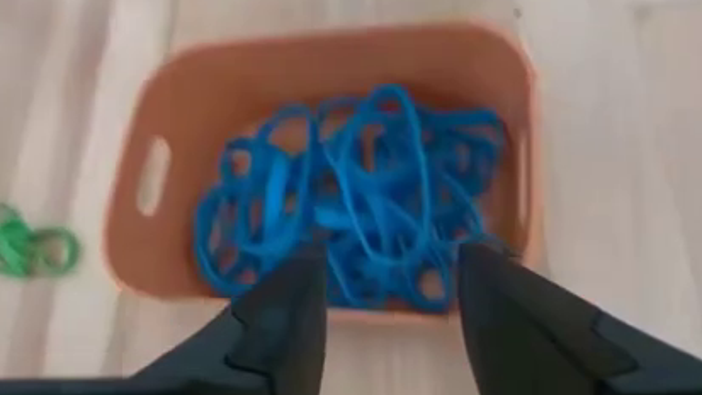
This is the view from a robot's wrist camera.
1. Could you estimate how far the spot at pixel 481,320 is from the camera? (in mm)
Around 93 mm
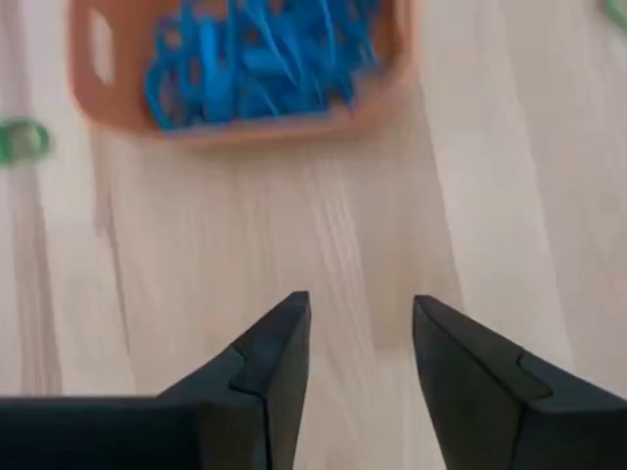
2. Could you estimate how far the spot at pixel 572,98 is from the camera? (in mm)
Around 207 mm
